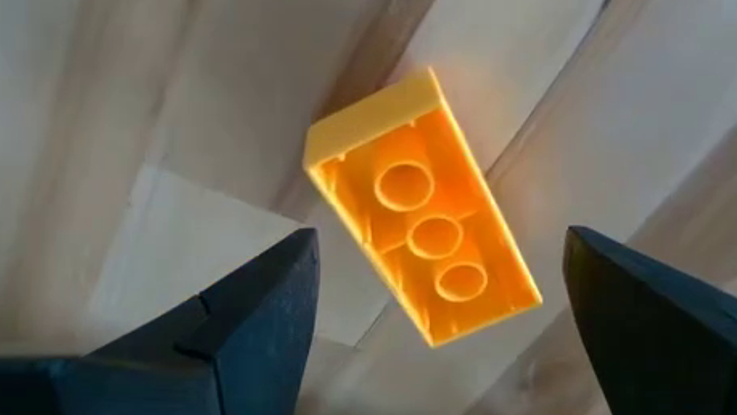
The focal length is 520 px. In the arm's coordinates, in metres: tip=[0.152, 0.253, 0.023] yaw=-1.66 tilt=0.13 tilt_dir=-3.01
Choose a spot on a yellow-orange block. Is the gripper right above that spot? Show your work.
Yellow-orange block: pixel (428, 208)
Where the gripper would land: (442, 221)
Error right in the image ≈ -0.003 m
Error up in the image ≈ 0.003 m
Image right, in the arm's axes = (cos(yaw), sin(yaw)) = (cos(-1.66), sin(-1.66)) = (-0.089, -0.996)
Image up, in the arm's axes = (-sin(yaw), cos(yaw)) = (0.996, -0.089)
Move = error right × image right + error up × image up = -0.003 × (-0.089, -0.996) + 0.003 × (0.996, -0.089) = (0.003, 0.003) m
Target = tip + move = (0.152, 0.253) + (0.003, 0.003) = (0.155, 0.256) m
Distance to move = √(0.003² + 0.003²) = 0.004 m
Lined up (within 0.02 m)? 0.004 < 0.02, so yes
